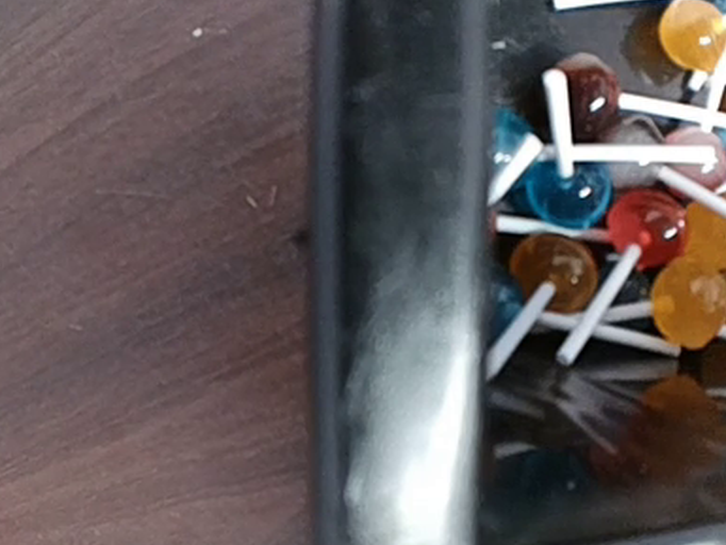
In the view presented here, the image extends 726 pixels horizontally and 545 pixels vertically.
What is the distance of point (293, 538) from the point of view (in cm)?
17.7

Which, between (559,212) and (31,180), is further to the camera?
(31,180)

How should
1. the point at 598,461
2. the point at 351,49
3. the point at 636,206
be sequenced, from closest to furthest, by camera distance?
the point at 351,49
the point at 598,461
the point at 636,206

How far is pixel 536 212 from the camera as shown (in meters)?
0.108

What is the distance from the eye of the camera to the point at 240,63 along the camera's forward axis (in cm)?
18.0

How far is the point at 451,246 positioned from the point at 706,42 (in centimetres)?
10.4

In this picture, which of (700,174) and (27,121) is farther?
(27,121)

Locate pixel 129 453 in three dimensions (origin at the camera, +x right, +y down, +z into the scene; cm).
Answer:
(-7.3, 5.5, 18.2)

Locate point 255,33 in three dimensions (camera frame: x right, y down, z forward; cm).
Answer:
(-3.2, -7.2, 18.0)

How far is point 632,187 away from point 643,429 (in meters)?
0.056

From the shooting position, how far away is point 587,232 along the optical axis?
0.111 metres

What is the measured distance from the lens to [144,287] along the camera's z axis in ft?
0.597

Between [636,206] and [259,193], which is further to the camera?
[259,193]

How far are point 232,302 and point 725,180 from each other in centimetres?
13.1

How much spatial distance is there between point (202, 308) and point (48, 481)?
0.082 meters

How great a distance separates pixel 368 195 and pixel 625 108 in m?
0.095

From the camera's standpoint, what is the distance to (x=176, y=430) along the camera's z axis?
0.181 metres

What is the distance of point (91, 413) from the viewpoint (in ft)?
0.602

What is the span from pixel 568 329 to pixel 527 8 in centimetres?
6.5

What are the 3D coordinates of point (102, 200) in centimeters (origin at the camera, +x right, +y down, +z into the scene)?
(-8.0, -2.3, 18.4)

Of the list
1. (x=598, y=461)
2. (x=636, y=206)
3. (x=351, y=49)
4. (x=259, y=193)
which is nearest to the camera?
(x=351, y=49)

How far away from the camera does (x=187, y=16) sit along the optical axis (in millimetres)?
182

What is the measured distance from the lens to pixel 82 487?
0.603 feet
